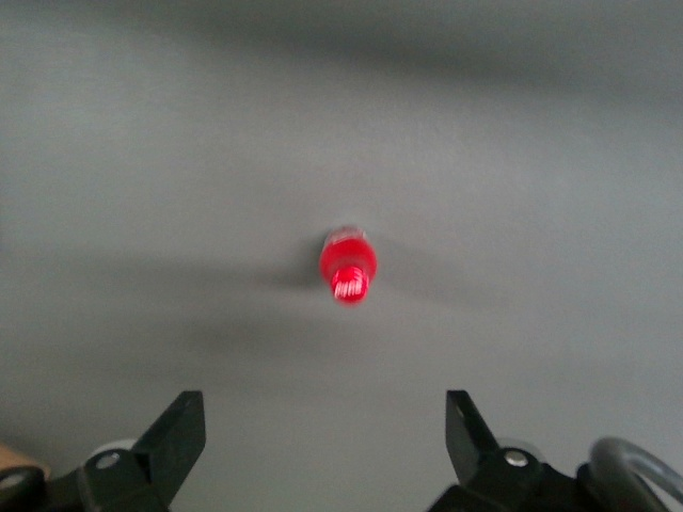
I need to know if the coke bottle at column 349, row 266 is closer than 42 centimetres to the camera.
Yes

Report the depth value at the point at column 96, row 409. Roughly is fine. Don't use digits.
Forty-nine centimetres

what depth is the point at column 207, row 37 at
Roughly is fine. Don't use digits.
Forty-two centimetres

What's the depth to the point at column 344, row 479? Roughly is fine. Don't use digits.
Fifty-two centimetres

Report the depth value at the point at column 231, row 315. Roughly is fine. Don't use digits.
Forty-seven centimetres

